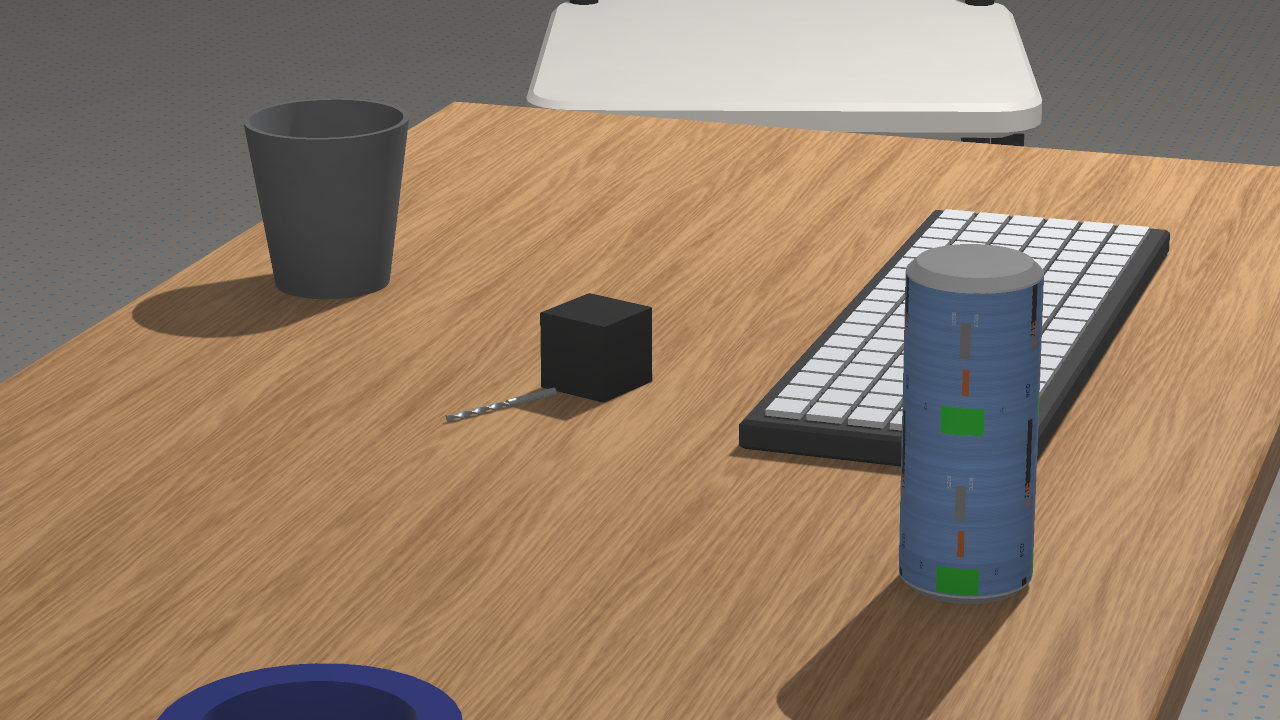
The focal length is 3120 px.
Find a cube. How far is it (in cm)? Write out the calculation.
Position in the image: (596, 347)
Endpoints: (541, 348), (651, 348)
Apparent size = 651 − 541 = 110 px
Physical size ≈ 5.2 cm
Distance = focal length × physical size / apparent size = 3120 × 5.2 / 110 = 147.5 cm
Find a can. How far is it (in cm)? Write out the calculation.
Position in the image: (970, 422)
Endpoints: (967, 603), (975, 244)
Apparent size = √((975 − 967)² + (603 − 244)²) = 359 px
Physical size ≈ 14.0 cm
Distance = focal length × physical size / apparent size = 3120 × 14.0 / 359 = 121.7 cm
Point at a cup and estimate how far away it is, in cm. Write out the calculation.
Position in the image: (329, 192)
Endpoints: (258, 198), (399, 198)
Apparent size = 399 − 258 = 141 px
Physical size ≈ 7.2 cm
Distance = focal length × physical size / apparent size = 3120 × 7.2 / 141 = 159.3 cm
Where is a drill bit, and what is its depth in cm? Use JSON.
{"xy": [506, 403], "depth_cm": 144.1}
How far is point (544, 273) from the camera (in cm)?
164.2
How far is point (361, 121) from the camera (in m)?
1.64
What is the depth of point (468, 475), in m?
1.36
